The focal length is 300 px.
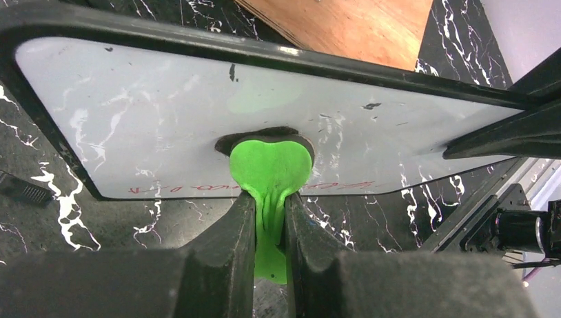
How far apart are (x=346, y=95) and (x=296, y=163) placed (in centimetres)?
3.4

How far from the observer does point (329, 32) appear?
0.356 meters

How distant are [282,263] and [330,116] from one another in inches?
2.58

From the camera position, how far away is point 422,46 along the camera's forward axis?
458 mm

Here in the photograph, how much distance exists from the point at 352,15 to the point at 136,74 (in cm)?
36.1

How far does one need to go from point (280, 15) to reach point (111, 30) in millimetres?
291

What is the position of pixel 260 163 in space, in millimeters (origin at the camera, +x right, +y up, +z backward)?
(-8, -2, -124)

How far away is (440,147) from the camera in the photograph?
17.6 centimetres

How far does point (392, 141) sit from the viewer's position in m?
0.156

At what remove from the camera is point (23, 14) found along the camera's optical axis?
6.3cm

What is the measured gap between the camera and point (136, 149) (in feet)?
0.419

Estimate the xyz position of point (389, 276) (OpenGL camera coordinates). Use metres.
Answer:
(0.012, -0.013, -0.032)

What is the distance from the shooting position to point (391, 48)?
405mm

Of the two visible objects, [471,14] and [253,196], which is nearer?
[253,196]

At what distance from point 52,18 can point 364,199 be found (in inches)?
13.69

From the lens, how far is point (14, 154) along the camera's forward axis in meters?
0.213

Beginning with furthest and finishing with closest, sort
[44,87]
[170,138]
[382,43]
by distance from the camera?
[382,43] → [170,138] → [44,87]

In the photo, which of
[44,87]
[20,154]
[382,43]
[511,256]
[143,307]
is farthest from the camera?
[511,256]

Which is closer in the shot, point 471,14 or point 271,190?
point 271,190

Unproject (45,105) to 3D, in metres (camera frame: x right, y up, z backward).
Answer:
(-0.072, 0.016, -0.088)

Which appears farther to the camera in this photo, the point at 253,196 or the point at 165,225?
the point at 165,225

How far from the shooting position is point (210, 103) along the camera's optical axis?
0.330 ft

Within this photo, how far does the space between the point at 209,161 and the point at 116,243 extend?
0.143 m
